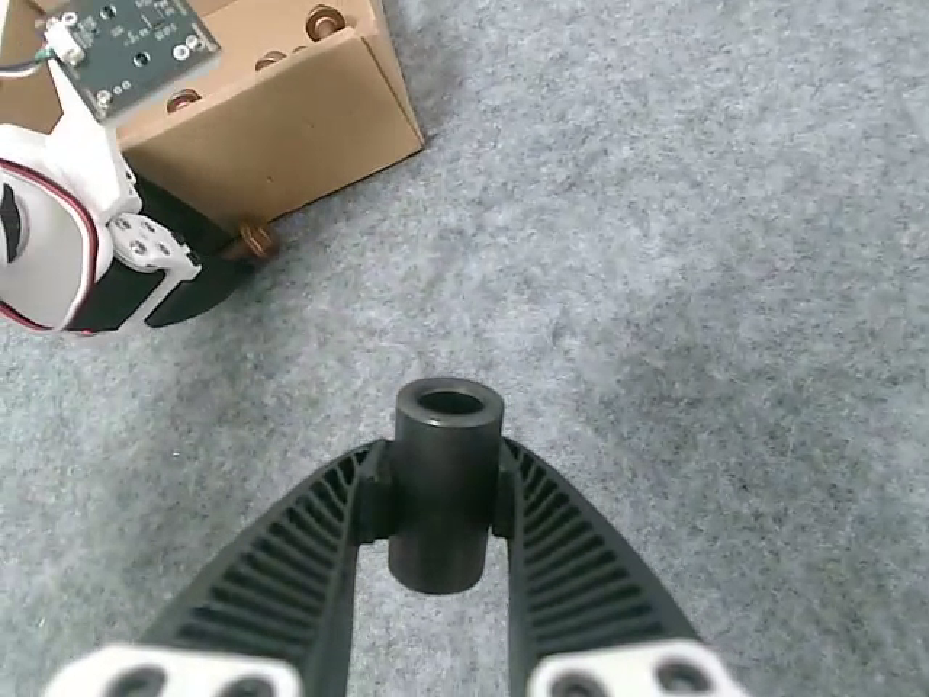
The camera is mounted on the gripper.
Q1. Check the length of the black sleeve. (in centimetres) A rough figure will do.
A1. 4 cm

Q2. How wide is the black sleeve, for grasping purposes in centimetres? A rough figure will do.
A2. 2 cm

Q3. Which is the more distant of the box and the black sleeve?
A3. The box

